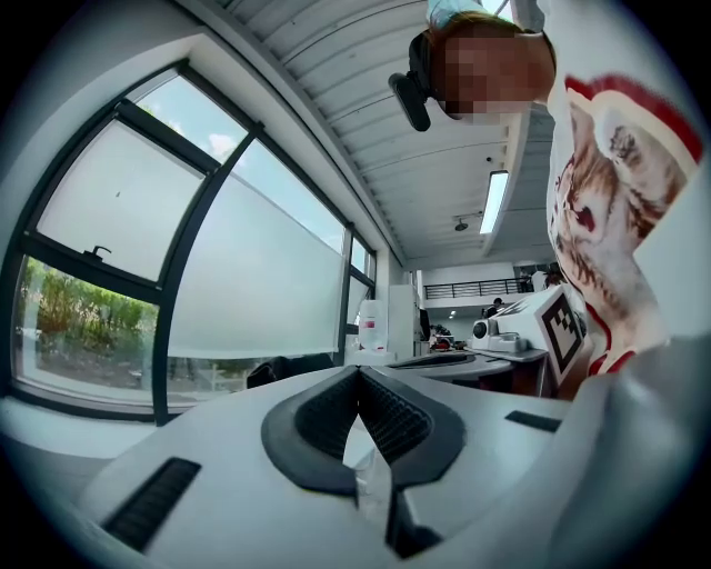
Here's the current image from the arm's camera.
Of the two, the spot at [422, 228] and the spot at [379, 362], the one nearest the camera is the spot at [379, 362].
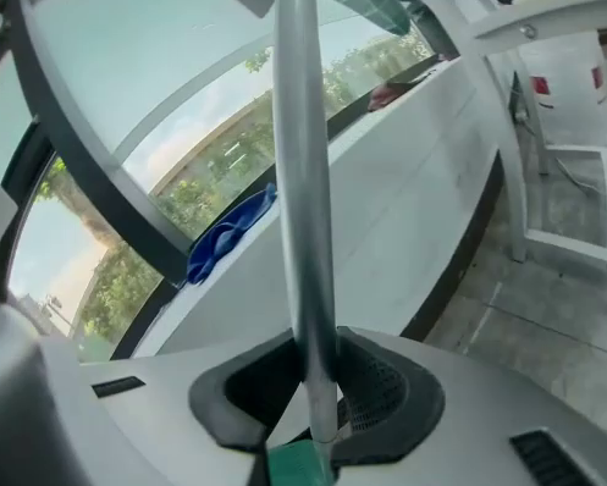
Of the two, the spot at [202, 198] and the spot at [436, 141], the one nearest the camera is the spot at [436, 141].
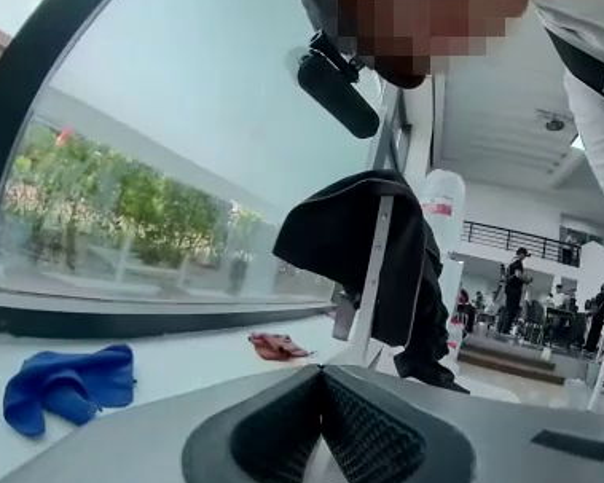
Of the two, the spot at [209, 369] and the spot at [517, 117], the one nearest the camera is the spot at [209, 369].
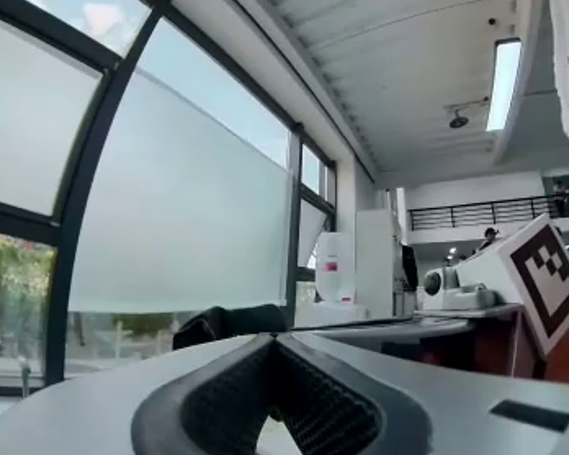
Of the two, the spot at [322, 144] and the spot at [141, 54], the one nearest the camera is the spot at [141, 54].
